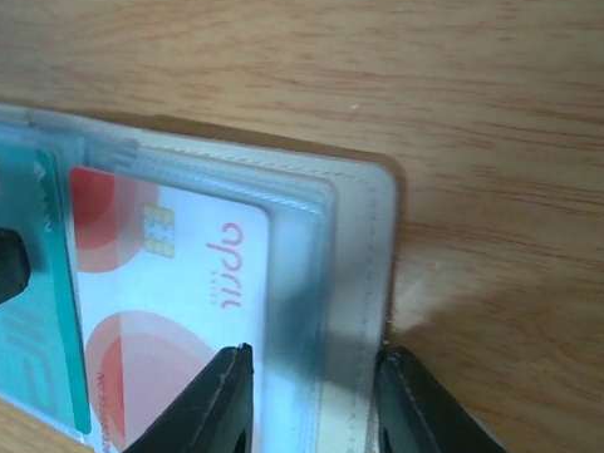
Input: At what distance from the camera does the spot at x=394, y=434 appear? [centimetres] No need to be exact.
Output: 9cm from the camera.
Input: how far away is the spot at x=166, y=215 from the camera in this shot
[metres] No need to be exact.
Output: Approximately 0.11m.
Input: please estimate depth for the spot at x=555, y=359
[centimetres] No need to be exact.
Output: Looks like 8cm.
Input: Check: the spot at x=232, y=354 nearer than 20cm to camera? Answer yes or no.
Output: yes
